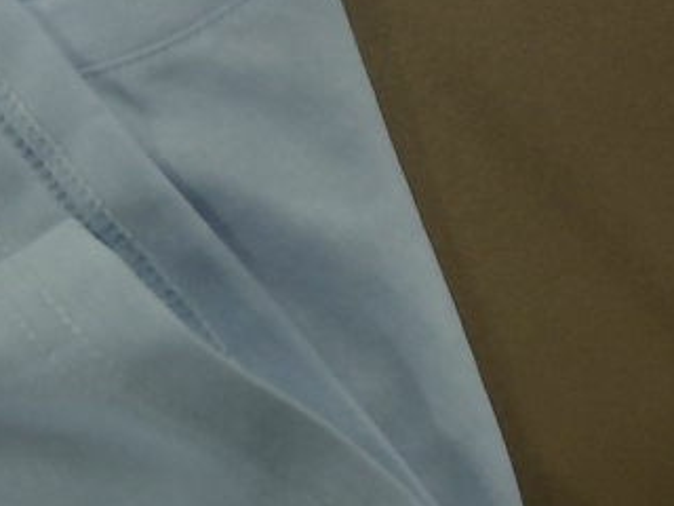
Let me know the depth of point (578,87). Approximately 7.2 inches.
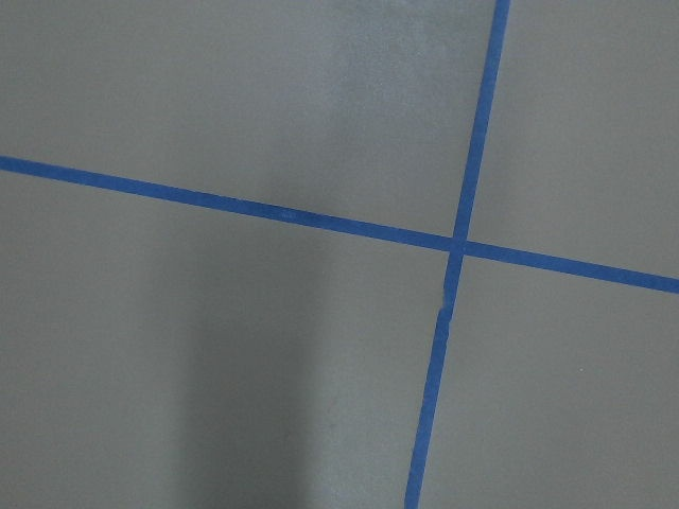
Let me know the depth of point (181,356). Approximately 13.5 inches.
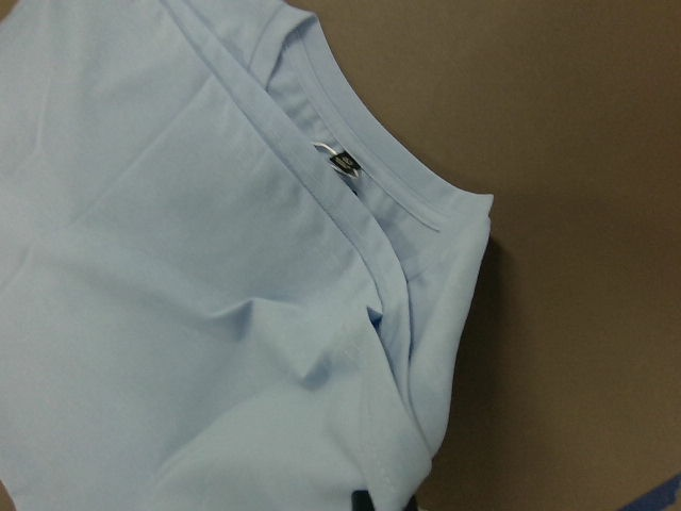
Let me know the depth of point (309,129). Approximately 11.8 inches.
